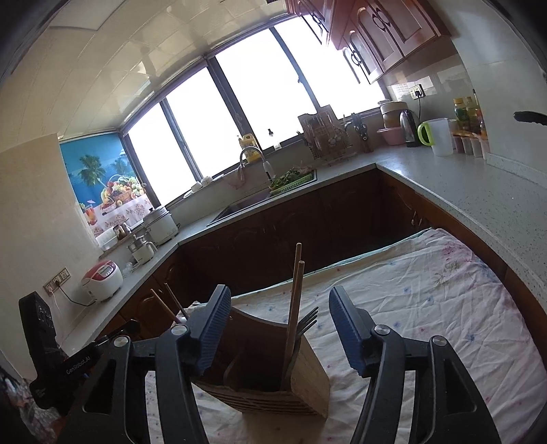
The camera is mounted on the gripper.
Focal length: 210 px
Camera distance of the point at 281,95?
(1) 1.04 m (2) 1.54 m (3) 2.28 m
2
From the camera's point of view, which is nearer: the point at 408,324 or the point at 307,183?
(1) the point at 307,183 (2) the point at 408,324
2
Would you say the point at 228,157 lies more than 4 m from where the camera is?
(1) Yes (2) No
2
Looking at this photo, is the point at 219,259 farther from the camera than the point at 314,184?
(1) No (2) Yes
2
i need the depth for the point at 342,85
(1) 1.40 m (2) 3.27 m (3) 0.92 m (4) 2.14 m
1
How far are the point at 228,157 and the point at 408,324 from each other?
(1) 1.94 m (2) 1.02 m
1
